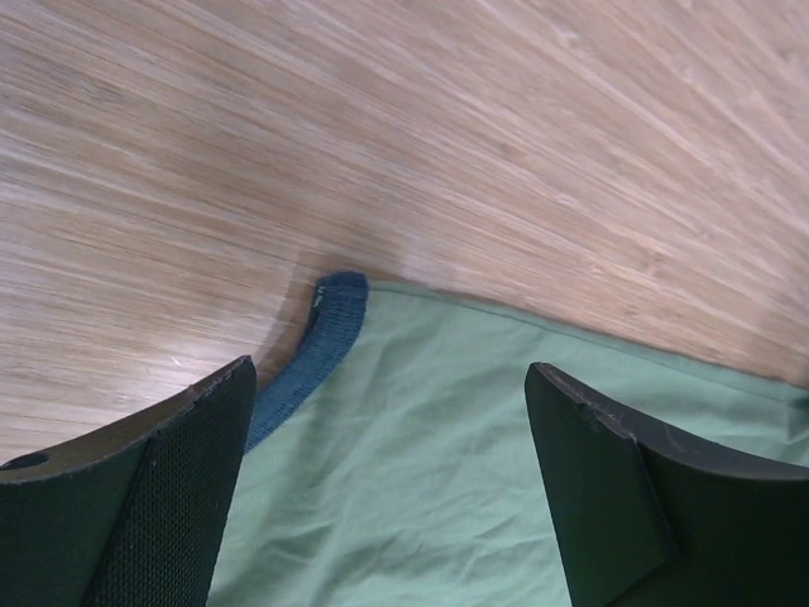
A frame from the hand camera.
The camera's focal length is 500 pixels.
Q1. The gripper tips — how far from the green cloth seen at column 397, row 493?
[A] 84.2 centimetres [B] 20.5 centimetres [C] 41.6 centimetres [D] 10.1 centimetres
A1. [D]

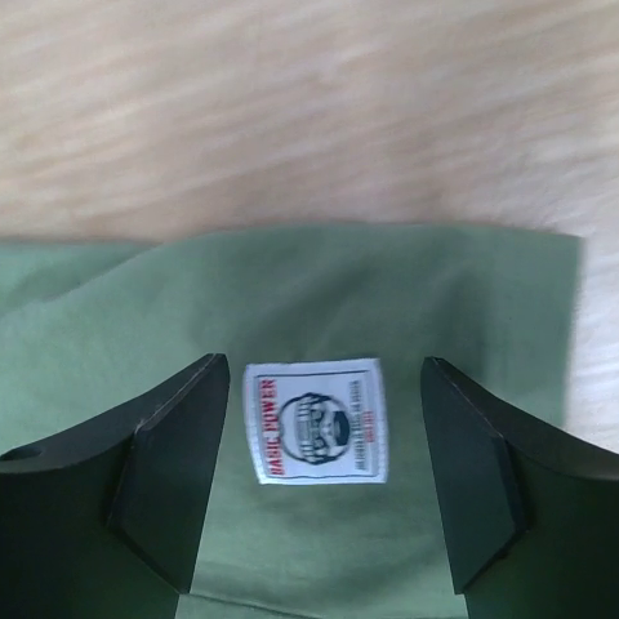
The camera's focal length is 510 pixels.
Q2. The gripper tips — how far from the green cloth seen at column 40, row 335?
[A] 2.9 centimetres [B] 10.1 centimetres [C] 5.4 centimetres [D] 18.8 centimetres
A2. [B]

